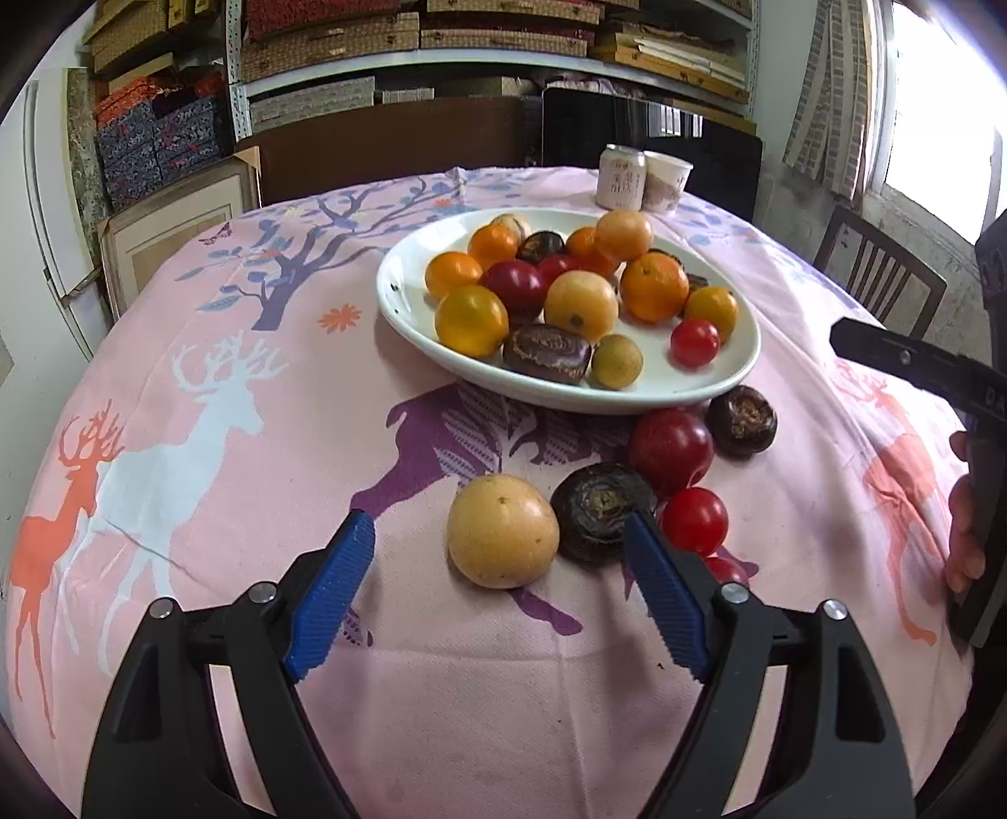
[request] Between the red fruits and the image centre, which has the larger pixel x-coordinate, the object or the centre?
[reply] The object.
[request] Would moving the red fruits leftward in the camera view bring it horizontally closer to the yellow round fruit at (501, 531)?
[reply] Yes.
